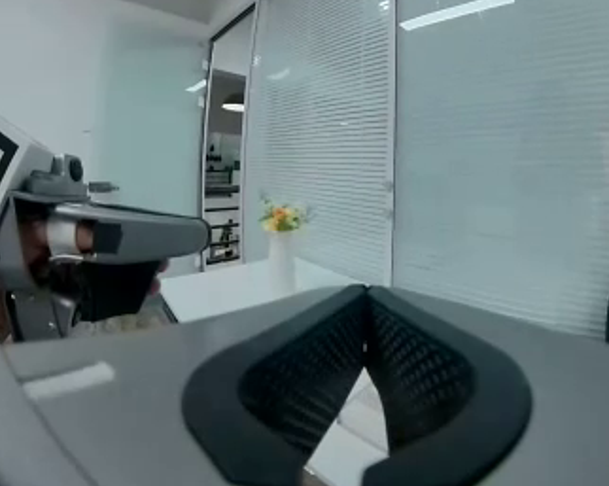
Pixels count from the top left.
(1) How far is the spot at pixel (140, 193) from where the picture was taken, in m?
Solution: The camera is separated from the spot at pixel (140, 193) by 2.271 m.
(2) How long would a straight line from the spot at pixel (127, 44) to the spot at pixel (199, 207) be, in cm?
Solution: Going straight from the spot at pixel (127, 44) to the spot at pixel (199, 207) covers 150.5 cm.
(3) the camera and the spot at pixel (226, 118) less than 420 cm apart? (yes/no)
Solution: yes
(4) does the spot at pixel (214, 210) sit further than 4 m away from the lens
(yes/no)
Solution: no
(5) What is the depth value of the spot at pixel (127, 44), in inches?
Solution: From the viewpoint of this photo, the spot at pixel (127, 44) is 71.8 in away.
